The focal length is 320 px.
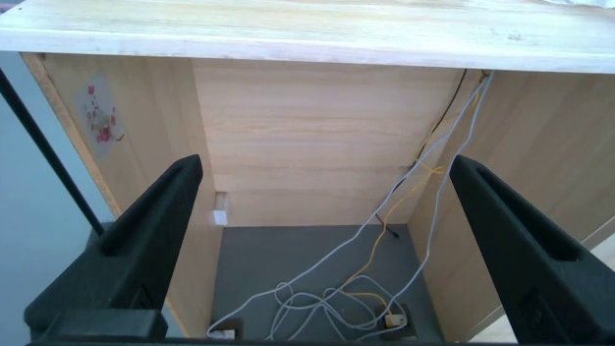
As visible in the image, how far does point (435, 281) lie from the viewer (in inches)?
43.22

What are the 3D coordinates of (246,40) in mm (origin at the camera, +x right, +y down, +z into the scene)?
(-48, -104, 263)

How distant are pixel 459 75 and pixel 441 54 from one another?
26.09 inches

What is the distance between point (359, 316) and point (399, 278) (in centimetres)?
20.1

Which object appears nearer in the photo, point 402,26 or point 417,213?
point 402,26

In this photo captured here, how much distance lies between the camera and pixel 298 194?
3.716ft

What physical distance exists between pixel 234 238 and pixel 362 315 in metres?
0.509

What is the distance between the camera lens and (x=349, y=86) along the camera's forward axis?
0.860 m

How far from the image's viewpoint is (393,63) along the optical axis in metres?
0.286

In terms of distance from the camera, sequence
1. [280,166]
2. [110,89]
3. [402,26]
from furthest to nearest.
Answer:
1. [280,166]
2. [110,89]
3. [402,26]

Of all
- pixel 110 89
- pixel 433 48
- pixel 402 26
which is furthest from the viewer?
pixel 110 89

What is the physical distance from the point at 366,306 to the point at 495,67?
3.130 feet

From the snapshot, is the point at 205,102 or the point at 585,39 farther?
the point at 205,102

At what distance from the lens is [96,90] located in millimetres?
372

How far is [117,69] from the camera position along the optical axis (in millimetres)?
423

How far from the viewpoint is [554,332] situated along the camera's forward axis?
0.081 meters

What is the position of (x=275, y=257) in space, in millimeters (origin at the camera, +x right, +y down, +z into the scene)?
(-110, 297, 1164)

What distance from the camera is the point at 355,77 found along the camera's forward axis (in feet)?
2.766

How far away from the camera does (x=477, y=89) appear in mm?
850

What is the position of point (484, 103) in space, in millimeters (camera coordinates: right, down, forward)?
(456, -177, 857)

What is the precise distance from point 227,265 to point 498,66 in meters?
1.028

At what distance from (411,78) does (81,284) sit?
886 millimetres

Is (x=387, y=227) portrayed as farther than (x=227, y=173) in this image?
Yes
